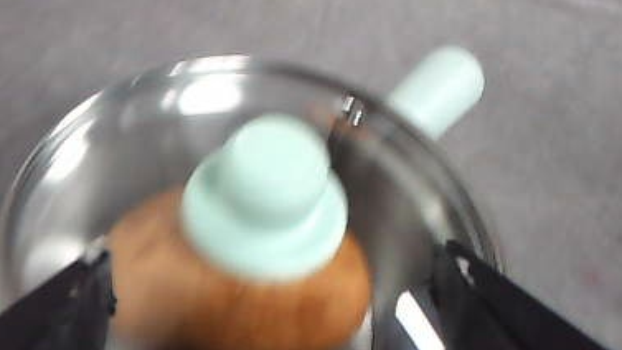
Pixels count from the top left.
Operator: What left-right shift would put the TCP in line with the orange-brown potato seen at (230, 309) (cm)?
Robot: 1.5 cm left.
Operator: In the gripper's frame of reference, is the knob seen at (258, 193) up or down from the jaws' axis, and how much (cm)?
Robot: 2.8 cm down.
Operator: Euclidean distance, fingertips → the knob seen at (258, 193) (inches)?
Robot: Approximately 3.3 in.
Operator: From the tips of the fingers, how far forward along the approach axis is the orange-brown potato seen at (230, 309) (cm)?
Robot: Approximately 8.7 cm.
